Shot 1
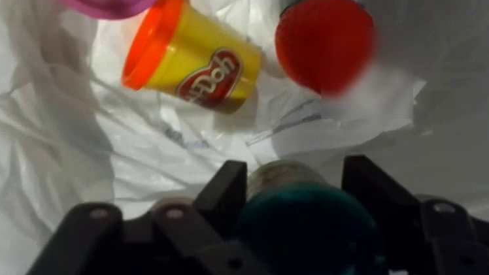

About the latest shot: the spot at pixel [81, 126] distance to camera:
25.4 cm
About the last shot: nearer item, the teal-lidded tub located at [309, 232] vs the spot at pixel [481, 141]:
the teal-lidded tub located at [309, 232]
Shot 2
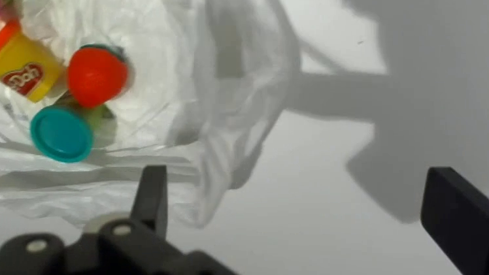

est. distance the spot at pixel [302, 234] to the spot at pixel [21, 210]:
25.6 cm
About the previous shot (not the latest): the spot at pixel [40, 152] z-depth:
20.8 cm
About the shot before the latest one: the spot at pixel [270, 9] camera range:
23.3 cm
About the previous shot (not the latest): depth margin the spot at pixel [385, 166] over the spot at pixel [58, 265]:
18.5 cm
